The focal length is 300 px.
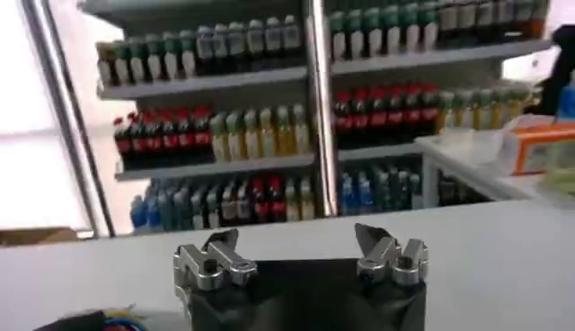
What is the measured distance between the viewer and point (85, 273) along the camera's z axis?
455 mm

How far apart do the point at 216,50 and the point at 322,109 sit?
20.13 inches

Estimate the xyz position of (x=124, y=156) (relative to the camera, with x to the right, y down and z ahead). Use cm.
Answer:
(-74.5, -6.8, 132.3)

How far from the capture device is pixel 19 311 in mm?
386

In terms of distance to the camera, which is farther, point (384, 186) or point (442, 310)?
point (384, 186)

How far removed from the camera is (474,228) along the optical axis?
469 mm

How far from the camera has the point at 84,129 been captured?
118.5 centimetres

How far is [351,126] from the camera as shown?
4.098 ft

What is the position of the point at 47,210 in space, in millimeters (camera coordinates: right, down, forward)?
(-1727, 281, 2085)

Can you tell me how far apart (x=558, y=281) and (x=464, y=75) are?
1.416m

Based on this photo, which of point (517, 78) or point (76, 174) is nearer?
point (517, 78)

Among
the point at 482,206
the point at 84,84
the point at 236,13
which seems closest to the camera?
the point at 482,206

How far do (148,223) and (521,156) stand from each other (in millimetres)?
1401

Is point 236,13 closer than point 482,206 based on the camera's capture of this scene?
No

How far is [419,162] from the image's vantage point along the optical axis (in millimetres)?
1418

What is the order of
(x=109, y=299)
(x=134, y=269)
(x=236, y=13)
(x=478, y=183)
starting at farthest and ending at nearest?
1. (x=236, y=13)
2. (x=478, y=183)
3. (x=134, y=269)
4. (x=109, y=299)

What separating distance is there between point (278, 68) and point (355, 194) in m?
0.629

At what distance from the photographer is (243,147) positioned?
4.214 ft

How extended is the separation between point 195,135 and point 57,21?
3.970 ft

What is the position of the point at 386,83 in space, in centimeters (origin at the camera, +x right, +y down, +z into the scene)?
(47.3, -43.3, 146.4)

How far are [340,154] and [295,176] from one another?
0.306m

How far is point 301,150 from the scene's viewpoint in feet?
4.172

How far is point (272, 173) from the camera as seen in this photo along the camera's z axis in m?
1.443
